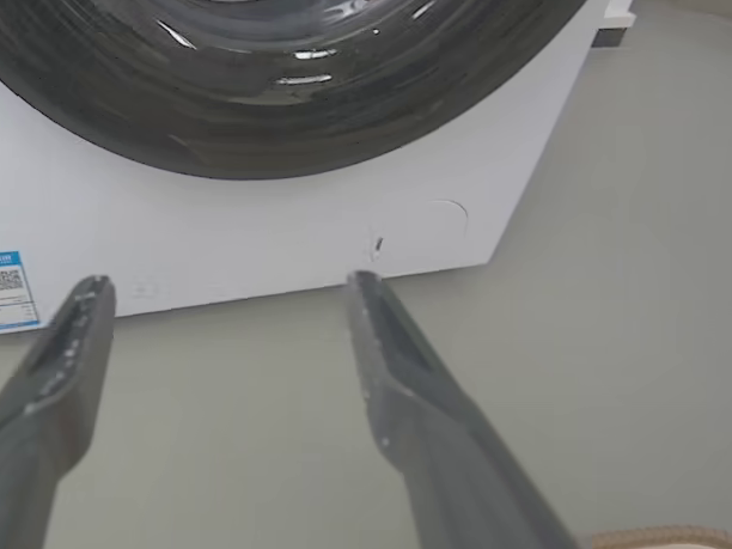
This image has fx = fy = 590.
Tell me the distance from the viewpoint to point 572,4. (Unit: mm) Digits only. 453
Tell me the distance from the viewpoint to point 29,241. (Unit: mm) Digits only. 488
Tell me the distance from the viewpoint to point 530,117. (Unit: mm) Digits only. 605
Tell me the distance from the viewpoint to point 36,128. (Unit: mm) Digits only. 415
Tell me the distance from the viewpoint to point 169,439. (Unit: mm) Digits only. 553
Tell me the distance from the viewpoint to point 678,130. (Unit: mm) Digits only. 1148
